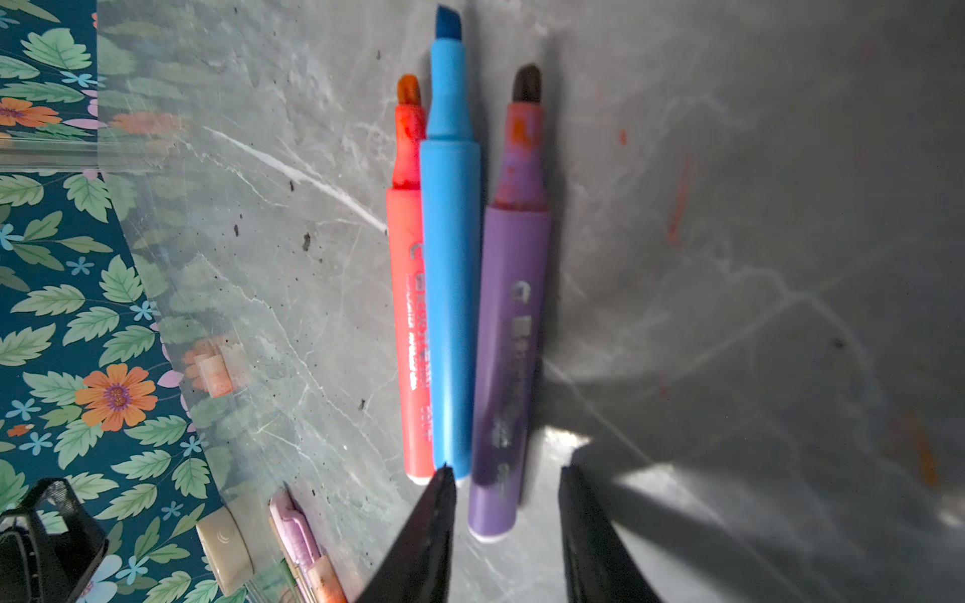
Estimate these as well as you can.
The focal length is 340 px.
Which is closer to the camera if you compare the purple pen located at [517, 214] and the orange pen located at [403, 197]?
The purple pen

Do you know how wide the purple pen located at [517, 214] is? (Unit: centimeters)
1.5 cm

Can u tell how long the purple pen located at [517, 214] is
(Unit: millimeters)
118 mm

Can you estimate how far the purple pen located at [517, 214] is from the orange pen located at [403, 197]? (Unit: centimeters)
3.8 cm

